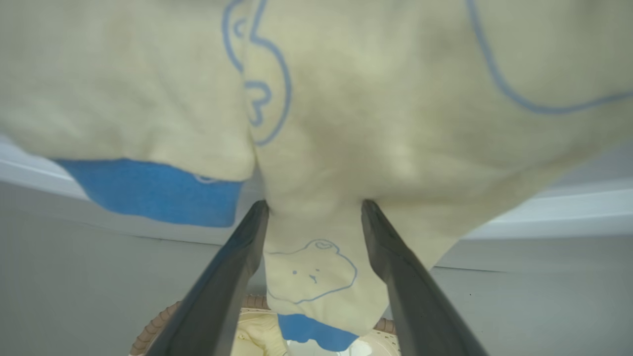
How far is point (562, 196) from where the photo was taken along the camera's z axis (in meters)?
0.105

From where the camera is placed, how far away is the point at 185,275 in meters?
0.300

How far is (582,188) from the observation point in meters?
0.099

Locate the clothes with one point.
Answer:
(395, 99)
